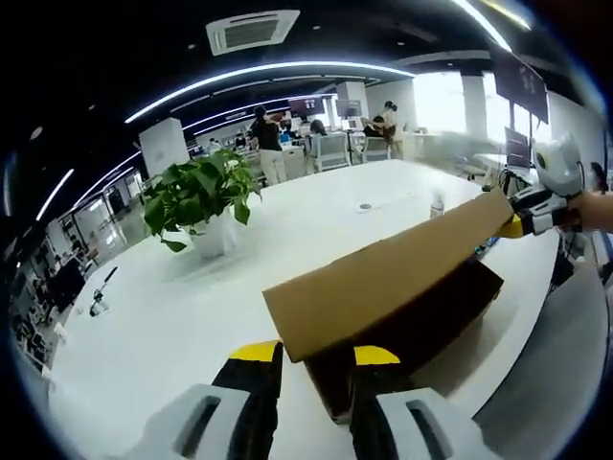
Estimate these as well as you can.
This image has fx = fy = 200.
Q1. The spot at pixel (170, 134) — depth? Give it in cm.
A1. 356.4

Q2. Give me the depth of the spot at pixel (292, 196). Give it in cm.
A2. 84.6

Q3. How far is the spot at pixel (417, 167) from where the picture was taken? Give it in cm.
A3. 102.9

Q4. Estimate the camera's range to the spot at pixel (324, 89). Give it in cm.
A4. 494.7

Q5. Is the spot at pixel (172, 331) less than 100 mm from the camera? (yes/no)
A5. no

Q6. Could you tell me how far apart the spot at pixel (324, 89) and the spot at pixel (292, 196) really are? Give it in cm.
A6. 639.7

